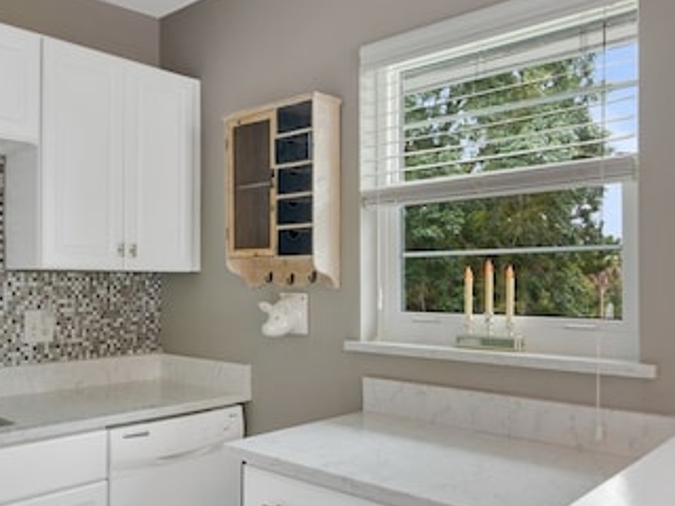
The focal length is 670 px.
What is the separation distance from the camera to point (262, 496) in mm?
1636

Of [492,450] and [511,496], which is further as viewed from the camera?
[492,450]

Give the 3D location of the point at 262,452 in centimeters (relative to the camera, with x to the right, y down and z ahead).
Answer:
(-19, 50, 164)

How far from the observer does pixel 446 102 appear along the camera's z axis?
7.05 ft

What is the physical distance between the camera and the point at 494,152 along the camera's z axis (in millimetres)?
2025

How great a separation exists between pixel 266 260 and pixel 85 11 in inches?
54.2

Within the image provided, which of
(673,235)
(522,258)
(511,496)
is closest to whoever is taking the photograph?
(511,496)

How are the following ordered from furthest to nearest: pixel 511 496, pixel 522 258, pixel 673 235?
pixel 522 258, pixel 673 235, pixel 511 496

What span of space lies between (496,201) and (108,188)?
1.42 meters

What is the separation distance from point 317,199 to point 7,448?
1.21 metres

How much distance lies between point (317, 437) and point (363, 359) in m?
0.46

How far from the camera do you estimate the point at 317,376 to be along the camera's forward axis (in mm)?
2359

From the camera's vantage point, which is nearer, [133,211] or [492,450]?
[492,450]

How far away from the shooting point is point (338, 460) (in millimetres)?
1576

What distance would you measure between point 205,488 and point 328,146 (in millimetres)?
1295

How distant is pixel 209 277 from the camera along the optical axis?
277 cm

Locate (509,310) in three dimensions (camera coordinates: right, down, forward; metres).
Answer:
(0.49, 0.17, 1.94)

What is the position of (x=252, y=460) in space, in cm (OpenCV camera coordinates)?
(-22, 52, 164)

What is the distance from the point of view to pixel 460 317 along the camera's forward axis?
2.08m

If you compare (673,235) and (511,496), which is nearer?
(511,496)

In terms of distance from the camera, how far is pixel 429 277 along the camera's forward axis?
218cm

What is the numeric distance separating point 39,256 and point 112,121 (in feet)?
1.93

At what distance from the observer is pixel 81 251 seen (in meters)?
2.40
